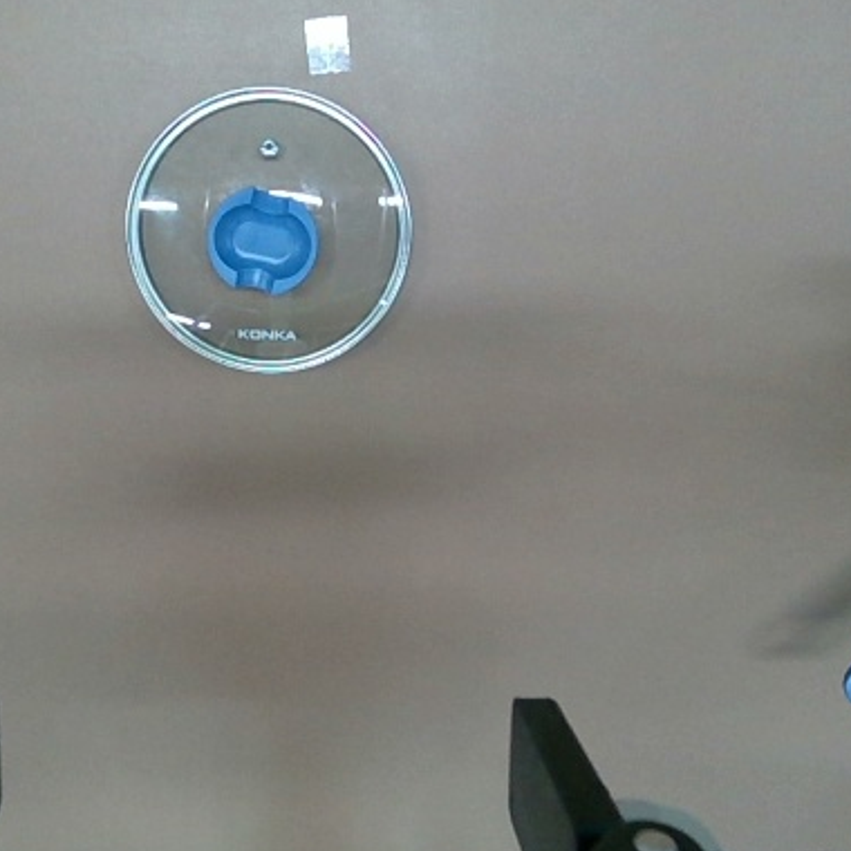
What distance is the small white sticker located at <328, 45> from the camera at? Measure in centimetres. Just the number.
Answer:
49.9
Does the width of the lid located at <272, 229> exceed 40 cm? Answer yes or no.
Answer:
no
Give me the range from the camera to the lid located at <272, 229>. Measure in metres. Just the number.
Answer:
0.483
